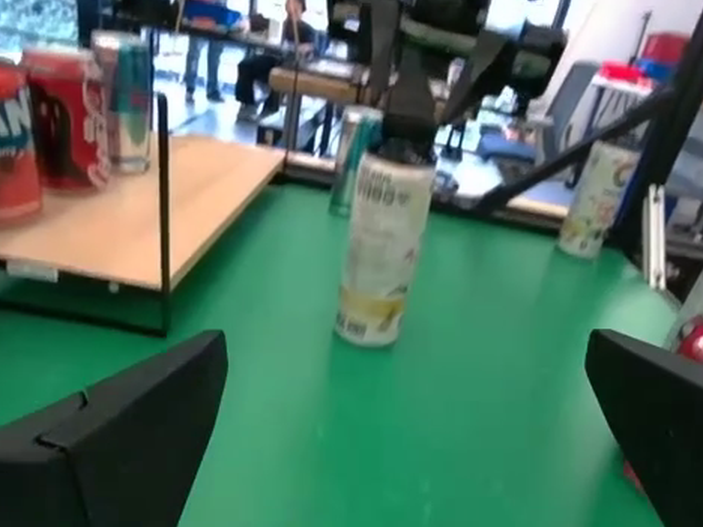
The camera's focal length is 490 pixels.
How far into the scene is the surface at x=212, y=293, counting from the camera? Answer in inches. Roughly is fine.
Roughly 17 in from the viewpoint.
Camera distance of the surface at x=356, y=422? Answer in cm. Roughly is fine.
Around 33 cm.
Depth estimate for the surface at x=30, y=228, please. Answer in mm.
Around 383 mm.
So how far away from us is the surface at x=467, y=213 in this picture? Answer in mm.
Roughly 765 mm from the viewpoint.
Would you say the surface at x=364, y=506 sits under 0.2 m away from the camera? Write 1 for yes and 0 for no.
0
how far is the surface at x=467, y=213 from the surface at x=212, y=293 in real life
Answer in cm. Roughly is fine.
My estimate is 46 cm.
